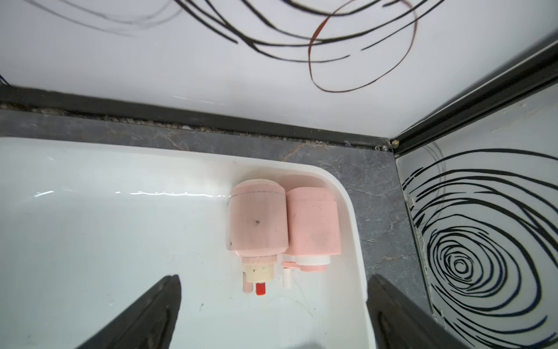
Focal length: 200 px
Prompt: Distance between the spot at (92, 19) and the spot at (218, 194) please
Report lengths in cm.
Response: 20.1 cm

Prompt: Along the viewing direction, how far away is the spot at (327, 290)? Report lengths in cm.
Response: 23.9 cm

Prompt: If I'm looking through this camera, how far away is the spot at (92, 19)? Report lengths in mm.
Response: 187 mm

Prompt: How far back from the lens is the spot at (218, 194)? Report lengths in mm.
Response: 243 mm

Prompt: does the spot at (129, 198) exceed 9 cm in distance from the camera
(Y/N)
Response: Y

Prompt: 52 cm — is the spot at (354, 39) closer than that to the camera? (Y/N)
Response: Y

